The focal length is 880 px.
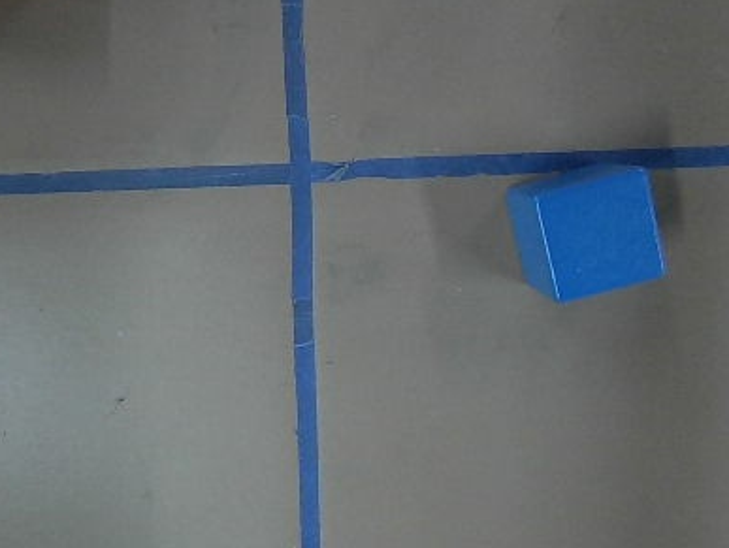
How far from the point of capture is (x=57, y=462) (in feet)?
1.415

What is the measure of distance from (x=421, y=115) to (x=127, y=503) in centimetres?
24.4

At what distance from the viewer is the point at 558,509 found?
46.0 centimetres

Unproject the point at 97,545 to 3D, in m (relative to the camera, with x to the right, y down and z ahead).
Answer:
(-0.138, 0.141, 0.440)

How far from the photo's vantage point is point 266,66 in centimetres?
41.2

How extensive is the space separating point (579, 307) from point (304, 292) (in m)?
0.136

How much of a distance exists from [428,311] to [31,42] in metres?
0.229

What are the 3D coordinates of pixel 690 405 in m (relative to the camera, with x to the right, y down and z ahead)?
(0.164, 0.067, 0.458)

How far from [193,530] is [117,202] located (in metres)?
0.172

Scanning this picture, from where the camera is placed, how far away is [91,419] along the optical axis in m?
0.429

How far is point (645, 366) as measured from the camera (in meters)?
0.453

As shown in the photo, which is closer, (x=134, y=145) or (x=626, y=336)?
(x=134, y=145)

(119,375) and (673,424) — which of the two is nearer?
(119,375)

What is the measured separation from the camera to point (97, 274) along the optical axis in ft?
1.374

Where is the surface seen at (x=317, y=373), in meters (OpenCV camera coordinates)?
(-0.024, 0.050, 0.437)

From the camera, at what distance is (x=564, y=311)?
444 mm

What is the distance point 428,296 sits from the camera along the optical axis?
17.18 inches

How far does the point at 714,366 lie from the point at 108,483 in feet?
1.025

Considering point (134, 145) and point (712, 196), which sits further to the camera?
point (712, 196)

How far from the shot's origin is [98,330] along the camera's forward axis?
0.423 metres

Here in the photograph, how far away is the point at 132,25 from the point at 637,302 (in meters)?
0.278
